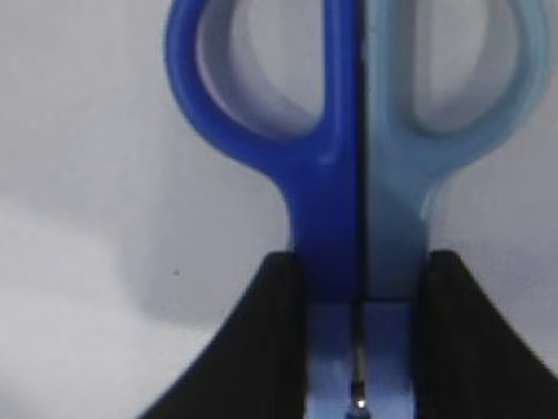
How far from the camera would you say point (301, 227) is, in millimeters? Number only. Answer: 115
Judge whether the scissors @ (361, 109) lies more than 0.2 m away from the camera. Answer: no
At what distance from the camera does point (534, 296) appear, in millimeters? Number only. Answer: 123
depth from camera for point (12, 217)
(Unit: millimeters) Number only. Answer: 129
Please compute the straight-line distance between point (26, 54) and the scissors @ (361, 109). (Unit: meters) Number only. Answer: 0.050
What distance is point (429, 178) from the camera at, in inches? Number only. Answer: 4.4
